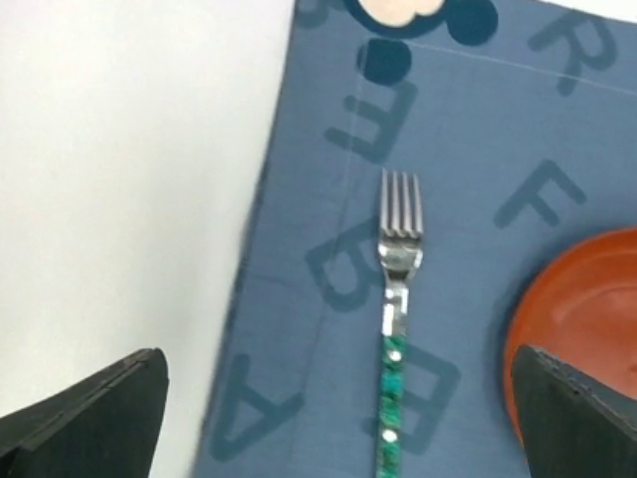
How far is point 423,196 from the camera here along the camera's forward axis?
36.8cm

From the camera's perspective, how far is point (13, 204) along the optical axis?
34.6cm

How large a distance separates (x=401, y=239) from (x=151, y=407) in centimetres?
23.8

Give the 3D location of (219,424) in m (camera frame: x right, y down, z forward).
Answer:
(-0.056, 0.105, 0.334)

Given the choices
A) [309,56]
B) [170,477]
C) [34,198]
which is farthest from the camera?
[309,56]

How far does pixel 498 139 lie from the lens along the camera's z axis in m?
0.379

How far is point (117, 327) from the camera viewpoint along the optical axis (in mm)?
339

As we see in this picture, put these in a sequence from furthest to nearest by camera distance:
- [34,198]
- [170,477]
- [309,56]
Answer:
[309,56]
[34,198]
[170,477]

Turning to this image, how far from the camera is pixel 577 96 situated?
39.0 centimetres

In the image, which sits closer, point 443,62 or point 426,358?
point 426,358

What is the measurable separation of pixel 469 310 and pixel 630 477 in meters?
0.276

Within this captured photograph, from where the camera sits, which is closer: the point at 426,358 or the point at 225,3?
the point at 426,358

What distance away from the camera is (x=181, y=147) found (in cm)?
36.1

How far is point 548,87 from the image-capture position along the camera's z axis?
389 mm

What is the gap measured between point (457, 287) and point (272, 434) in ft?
0.455

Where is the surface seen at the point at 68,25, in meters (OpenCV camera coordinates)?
(-0.147, -0.125, 0.368)

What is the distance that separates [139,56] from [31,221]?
0.116 meters

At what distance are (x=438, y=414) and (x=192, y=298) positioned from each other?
0.159m

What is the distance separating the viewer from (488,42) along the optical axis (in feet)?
1.282

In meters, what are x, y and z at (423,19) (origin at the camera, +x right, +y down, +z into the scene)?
(0.066, -0.138, 0.389)

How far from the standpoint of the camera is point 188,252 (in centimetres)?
35.1

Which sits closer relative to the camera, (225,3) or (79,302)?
(79,302)

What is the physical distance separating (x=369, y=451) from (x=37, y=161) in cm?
25.3
